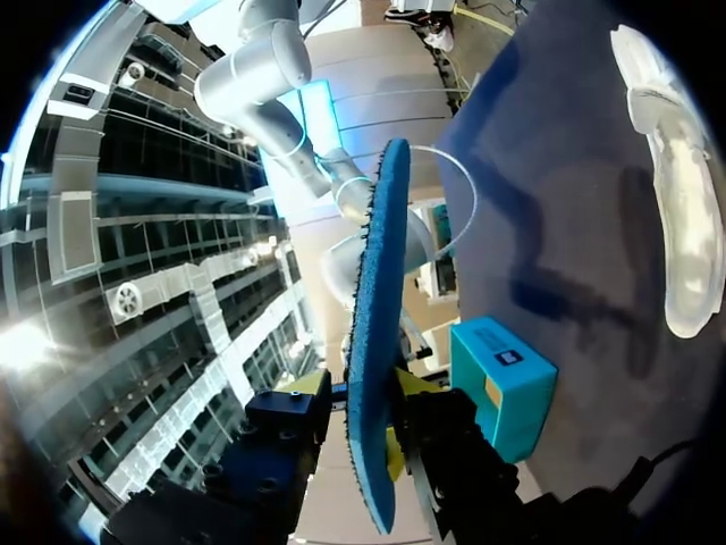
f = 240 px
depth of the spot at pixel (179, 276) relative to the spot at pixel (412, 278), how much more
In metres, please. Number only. 1.38
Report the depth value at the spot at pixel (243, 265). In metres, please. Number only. 5.77
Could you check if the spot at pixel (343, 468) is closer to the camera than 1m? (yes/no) no
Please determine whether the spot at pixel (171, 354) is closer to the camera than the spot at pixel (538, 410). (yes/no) no
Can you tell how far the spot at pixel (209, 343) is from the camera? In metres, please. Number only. 4.46
